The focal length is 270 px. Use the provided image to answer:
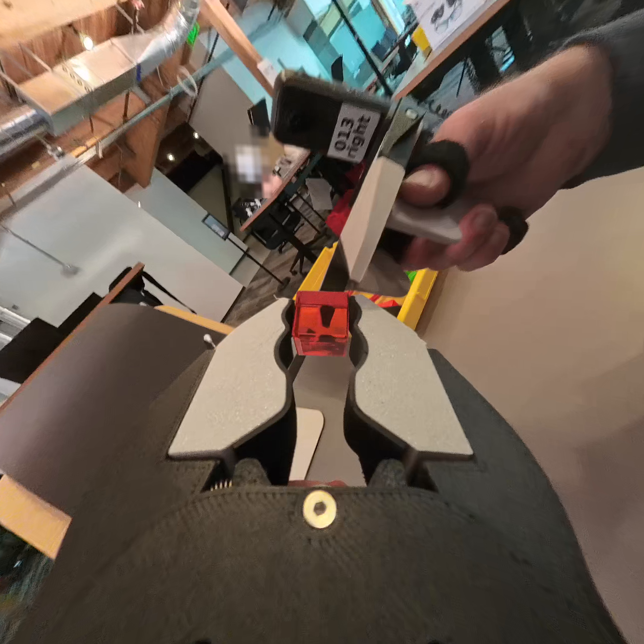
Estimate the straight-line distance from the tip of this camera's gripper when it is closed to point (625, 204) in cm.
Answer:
41.1

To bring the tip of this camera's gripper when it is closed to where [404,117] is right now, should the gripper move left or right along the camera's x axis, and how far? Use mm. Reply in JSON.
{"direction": "right", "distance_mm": 42}

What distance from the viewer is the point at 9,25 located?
86.27 inches

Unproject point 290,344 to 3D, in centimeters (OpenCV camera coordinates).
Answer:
(-1.2, 0.9, 10.5)

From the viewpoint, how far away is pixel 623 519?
0.615 ft

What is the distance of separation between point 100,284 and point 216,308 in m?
1.60

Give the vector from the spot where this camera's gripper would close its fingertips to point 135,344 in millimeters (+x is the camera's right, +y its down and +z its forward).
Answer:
(-316, 49, 313)

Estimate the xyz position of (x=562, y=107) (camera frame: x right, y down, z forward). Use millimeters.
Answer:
(135, -121, 152)

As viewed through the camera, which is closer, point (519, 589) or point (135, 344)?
point (519, 589)

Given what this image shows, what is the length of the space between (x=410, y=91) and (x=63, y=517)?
198.3cm

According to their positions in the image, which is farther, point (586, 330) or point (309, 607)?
point (586, 330)

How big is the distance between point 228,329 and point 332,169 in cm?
325.3

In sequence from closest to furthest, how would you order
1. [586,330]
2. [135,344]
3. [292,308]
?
1. [292,308]
2. [586,330]
3. [135,344]

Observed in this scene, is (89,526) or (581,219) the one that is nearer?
(89,526)

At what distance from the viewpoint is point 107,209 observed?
4.02 metres

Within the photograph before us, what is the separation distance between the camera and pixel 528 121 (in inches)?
6.00

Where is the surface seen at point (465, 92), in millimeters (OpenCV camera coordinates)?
(1580, -2525, 2976)

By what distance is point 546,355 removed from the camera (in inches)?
11.04

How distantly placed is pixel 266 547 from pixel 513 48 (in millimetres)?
2860

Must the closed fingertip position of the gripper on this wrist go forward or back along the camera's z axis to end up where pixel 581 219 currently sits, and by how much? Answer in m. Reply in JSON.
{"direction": "forward", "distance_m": 0.198}

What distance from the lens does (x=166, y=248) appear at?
4424mm

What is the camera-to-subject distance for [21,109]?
93.75 inches

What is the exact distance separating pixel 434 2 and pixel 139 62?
3.39 metres

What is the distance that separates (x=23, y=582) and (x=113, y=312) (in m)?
5.69

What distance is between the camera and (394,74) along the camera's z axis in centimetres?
436.8

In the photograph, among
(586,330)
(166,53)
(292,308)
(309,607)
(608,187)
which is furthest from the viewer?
(166,53)

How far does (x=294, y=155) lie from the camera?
2.64 m
